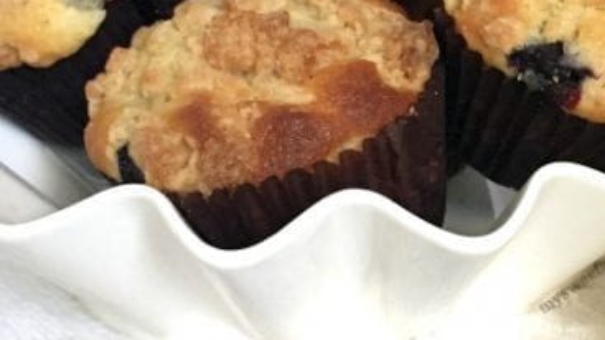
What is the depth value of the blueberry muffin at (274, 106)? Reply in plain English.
In this image, the depth of the blueberry muffin at (274, 106) is roughly 40.6 cm.

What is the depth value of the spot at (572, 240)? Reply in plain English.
In this image, the depth of the spot at (572, 240) is roughly 41.6 cm.

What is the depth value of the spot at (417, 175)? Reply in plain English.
In this image, the depth of the spot at (417, 175) is roughly 41.6 cm.

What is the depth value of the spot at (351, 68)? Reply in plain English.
In this image, the depth of the spot at (351, 68) is roughly 41.3 cm.

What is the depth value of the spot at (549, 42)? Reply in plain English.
In this image, the depth of the spot at (549, 42) is roughly 42.0 cm.

